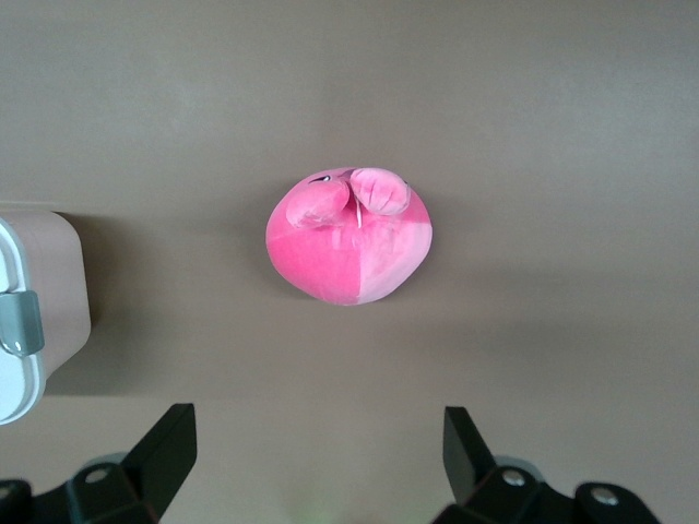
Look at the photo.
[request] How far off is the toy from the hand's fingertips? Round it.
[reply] Around 25 cm.
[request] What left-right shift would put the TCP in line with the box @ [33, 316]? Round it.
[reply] Left by 29 cm.
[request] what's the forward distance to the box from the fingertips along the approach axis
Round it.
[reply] Around 24 cm.
